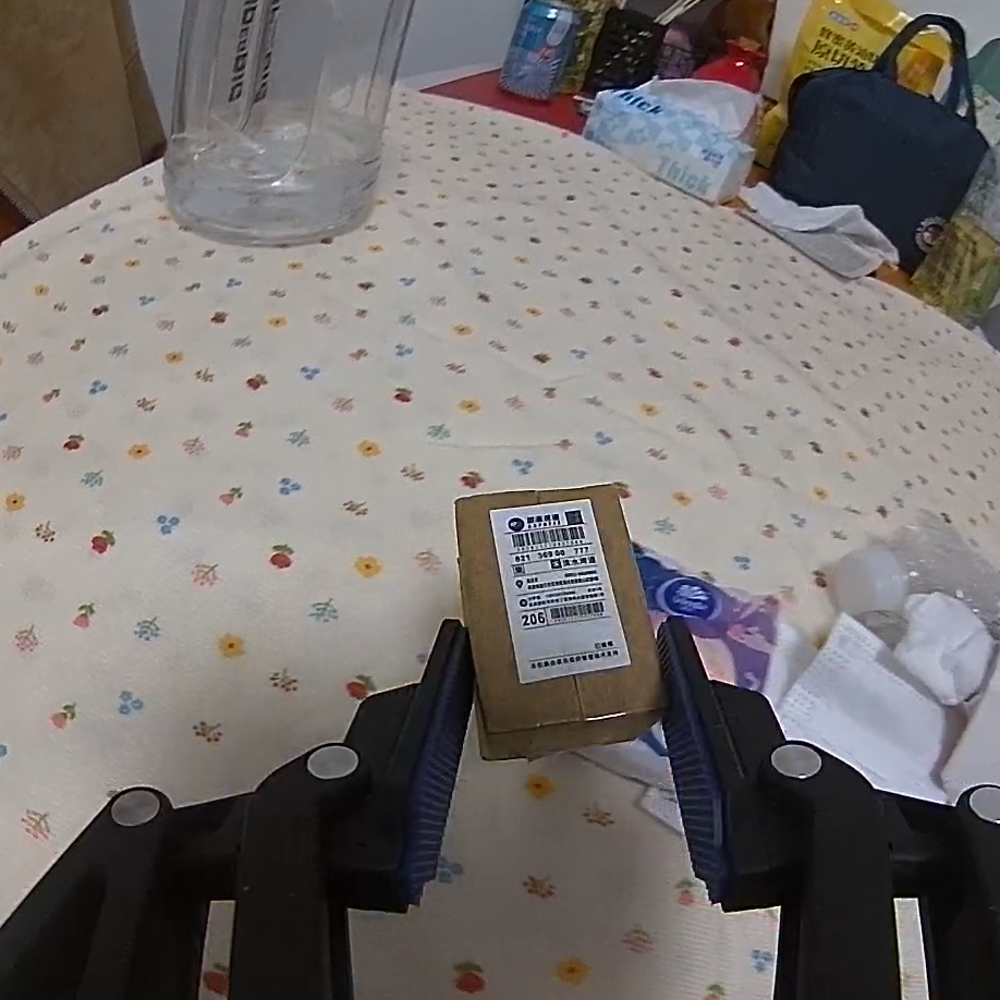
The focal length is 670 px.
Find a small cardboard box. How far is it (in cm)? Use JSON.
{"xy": [562, 644], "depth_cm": 11.2}
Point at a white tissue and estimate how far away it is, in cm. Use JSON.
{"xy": [943, 648], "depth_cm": 18.9}
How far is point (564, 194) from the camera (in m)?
0.45
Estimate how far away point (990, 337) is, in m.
0.69
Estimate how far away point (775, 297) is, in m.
0.44
